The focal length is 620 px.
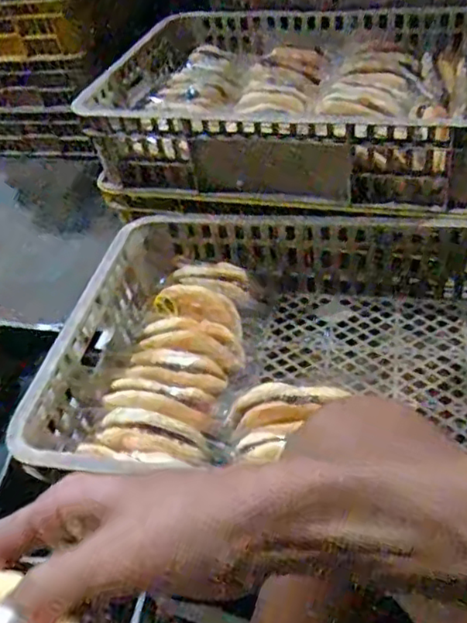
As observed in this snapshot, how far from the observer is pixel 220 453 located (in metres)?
0.697

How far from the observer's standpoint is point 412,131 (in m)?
0.774

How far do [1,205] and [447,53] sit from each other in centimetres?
124.0

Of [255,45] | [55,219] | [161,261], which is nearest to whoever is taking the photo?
[161,261]

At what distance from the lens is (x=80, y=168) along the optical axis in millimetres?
1679

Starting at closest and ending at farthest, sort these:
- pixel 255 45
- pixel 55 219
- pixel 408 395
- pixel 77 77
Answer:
pixel 408 395
pixel 255 45
pixel 77 77
pixel 55 219

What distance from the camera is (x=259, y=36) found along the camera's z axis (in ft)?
3.747

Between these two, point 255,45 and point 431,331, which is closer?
point 431,331

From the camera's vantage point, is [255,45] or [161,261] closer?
[161,261]

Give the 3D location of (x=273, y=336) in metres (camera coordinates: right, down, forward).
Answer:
(0.059, 0.036, 0.906)

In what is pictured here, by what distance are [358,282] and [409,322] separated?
0.315 ft

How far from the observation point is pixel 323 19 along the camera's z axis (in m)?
1.090

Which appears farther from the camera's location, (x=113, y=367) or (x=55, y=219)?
(x=55, y=219)

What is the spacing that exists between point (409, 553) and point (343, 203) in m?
0.688

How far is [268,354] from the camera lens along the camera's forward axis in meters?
0.882

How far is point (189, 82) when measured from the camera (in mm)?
1086

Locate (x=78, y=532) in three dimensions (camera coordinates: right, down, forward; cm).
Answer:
(-6.6, 9.5, 27.4)

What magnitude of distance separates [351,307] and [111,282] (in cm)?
35.6

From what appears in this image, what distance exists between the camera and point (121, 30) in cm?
152.5

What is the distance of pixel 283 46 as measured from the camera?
1.108m

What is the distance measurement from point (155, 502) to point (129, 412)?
0.466 meters

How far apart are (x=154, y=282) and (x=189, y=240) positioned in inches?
3.25

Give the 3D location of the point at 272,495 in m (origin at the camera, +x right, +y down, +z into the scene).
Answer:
(0.017, 0.079, 0.272)
